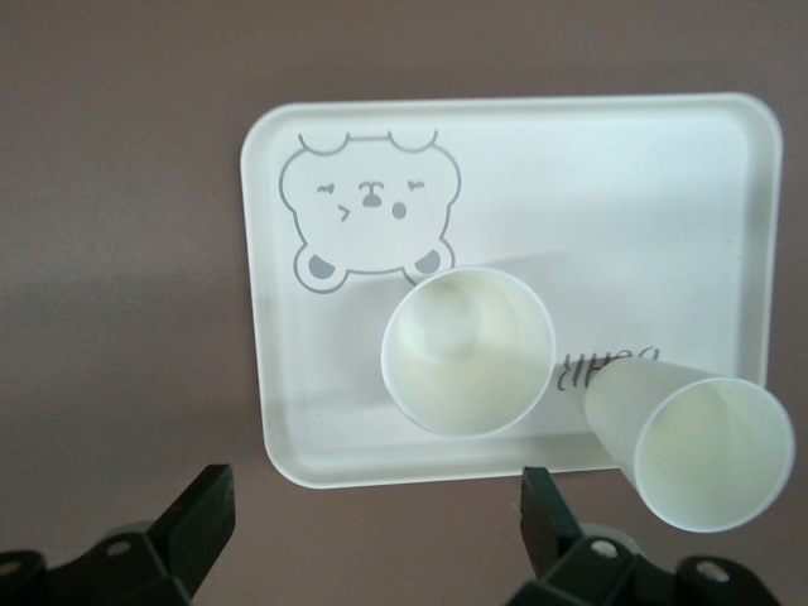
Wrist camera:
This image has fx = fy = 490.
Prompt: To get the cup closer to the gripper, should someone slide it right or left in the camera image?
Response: left

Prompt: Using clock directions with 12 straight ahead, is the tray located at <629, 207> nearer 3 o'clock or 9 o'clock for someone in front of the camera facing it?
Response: 9 o'clock

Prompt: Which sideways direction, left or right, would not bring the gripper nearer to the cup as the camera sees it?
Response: left

